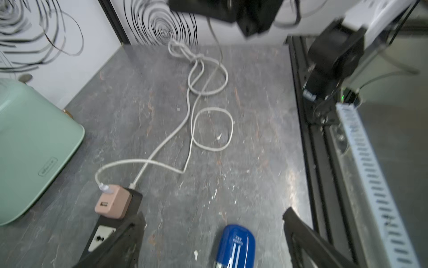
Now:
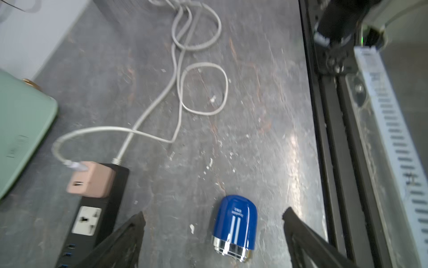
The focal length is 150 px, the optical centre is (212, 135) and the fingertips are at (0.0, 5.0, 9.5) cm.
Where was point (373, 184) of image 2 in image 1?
[356, 222]
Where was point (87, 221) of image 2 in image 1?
[102, 241]
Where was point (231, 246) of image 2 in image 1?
out of view
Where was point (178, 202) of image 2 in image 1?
[185, 228]
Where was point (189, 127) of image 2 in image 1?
[198, 160]
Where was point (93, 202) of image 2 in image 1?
[110, 222]
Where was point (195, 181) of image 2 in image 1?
[201, 209]
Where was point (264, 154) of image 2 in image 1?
[262, 189]
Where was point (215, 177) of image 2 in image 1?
[218, 207]
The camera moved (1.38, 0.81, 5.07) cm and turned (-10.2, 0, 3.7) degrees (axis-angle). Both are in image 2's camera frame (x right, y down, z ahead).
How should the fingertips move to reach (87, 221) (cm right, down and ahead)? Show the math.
Match in image 1: (102, 241)
Lens distortion: small
Corrected for the turn = (102, 241) rotated by (10.2, 0, -3.7) degrees = (119, 211)
Parallax in x = 119 − 87 = 32 px
Pixels from centre = 119 − 212 = -93 px
Depth = (focal length × move right − pixels from centre × move ahead) / parallax = (150 × 1.38 − (-93) × 5.07) / 32 = (207 − (-471.51)) / 32 = 678.51 / 32 = 21.2 cm
Right of the camera ≈ -17.8 cm
Down from the camera ≈ 11.5 cm
From the fingertips = (right, down, depth) − fingertips = (-17.8, 11.5, 21.2) − (0.0, 5.0, 9.5) = (-17.8, 6.5, 11.7) cm
Between the fingers? no
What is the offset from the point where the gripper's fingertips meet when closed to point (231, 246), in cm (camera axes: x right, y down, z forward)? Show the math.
Match in image 1: out of view, so can't triangulate
Depth by eye ≈ 18.5 cm
Right of the camera ≈ 2.3 cm
Down from the camera ≈ 12.8 cm
From the fingertips = (right, down, depth) − fingertips = (2.3, 12.8, 18.5) − (0.0, 5.0, 9.5) = (2.3, 7.8, 9.0) cm
Between the fingers? no
